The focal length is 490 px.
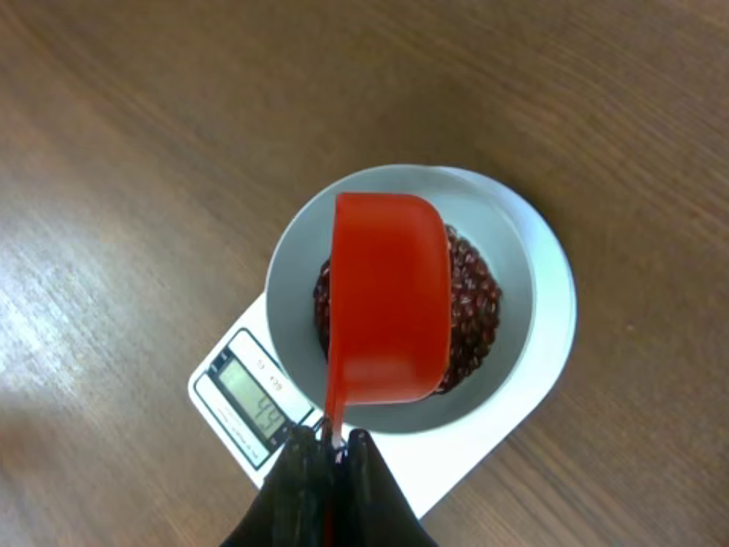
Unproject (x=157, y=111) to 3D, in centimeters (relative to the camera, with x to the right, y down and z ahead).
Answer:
(-16.2, -12.6, 37.6)

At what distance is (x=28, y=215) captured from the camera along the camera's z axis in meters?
0.389

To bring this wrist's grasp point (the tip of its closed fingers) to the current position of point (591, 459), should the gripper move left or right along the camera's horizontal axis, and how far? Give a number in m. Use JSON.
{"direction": "right", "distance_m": 0.124}

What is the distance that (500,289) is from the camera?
240 millimetres

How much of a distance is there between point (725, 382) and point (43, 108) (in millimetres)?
521

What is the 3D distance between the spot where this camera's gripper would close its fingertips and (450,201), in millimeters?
162

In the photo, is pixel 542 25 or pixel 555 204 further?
pixel 542 25

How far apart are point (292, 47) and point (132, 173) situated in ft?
0.506

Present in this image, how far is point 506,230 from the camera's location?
0.696ft

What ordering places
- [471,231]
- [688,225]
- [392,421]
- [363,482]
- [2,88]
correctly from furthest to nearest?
[2,88], [688,225], [471,231], [392,421], [363,482]

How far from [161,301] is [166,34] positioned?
0.219 metres

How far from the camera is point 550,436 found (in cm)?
27.1

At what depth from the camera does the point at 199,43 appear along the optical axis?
0.378 meters

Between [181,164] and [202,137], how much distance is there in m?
0.026

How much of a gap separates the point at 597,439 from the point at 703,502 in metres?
0.053

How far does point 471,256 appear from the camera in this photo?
0.250 m

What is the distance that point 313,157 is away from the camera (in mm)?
336

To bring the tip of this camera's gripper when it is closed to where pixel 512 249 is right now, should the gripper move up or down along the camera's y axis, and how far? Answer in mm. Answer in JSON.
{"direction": "up", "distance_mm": 45}

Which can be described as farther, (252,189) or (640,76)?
(252,189)

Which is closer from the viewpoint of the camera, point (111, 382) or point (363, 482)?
point (363, 482)

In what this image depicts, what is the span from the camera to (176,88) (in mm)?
375

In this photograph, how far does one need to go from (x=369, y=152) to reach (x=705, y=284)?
0.673 ft

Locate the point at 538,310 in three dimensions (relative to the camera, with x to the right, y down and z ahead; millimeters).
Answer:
(85, 18, 245)

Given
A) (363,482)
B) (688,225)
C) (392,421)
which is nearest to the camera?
(363,482)

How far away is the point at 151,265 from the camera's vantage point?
35.2 centimetres

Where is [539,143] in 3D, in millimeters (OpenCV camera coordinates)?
(105, -78, 302)

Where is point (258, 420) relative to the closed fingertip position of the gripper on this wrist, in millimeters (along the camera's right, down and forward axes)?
(-59, 54, 199)
